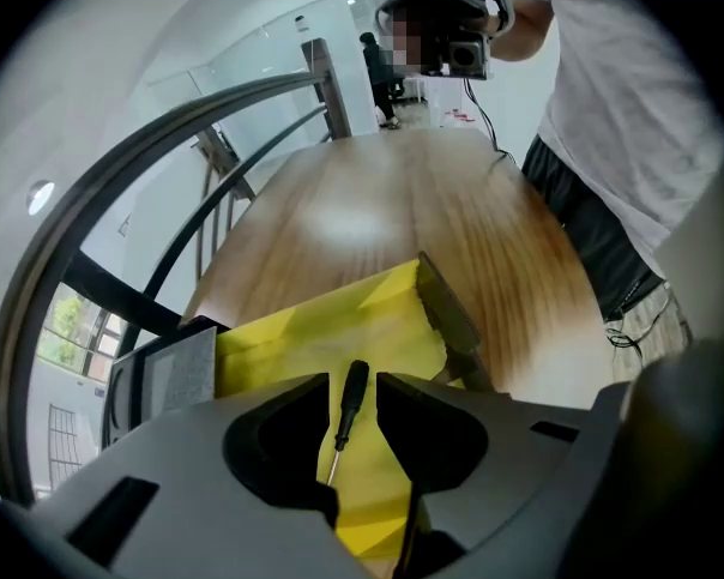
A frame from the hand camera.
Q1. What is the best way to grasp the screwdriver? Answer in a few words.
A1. By its handle, tip pointing away

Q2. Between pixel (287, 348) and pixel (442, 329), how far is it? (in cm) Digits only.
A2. 15.1

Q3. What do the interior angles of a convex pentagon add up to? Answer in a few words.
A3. 540 degrees

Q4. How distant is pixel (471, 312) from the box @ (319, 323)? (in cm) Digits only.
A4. 15.0

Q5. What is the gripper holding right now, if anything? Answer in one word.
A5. Nothing

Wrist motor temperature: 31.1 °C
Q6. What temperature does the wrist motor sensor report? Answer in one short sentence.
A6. The wrist motor is at 31.1 °C.

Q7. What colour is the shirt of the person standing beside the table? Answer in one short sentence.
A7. The shirt is white.

